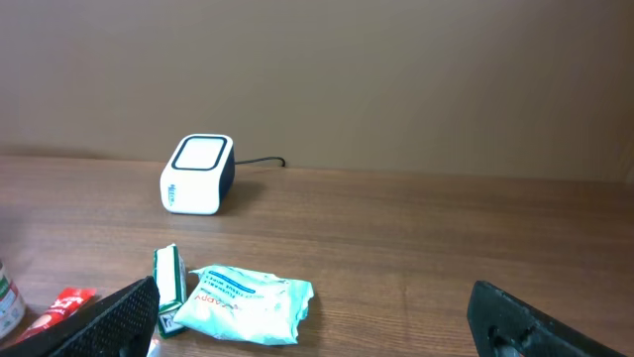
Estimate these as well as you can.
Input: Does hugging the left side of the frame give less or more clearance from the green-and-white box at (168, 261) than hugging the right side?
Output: less
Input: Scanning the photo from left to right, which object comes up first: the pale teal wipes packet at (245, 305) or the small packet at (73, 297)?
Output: the small packet
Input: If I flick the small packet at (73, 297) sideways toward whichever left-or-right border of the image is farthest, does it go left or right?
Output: right
